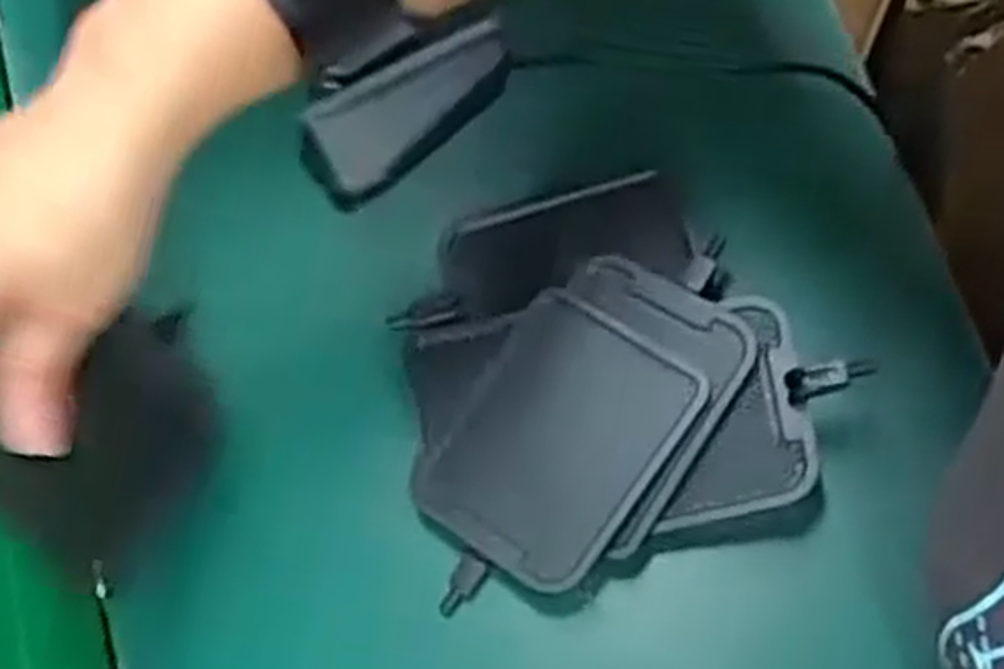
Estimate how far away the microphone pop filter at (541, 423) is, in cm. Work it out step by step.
Endpoints: (627, 335), (473, 562)
True size ≈ 10.1 cm
Size in the image = √((627 - 473)² + (562 - 335)²) = 274 px
Focal length ≈ 1330 px
Depth = focal length × true size / size in the image = 1330 × 10.1 / 274 = 49.0 cm
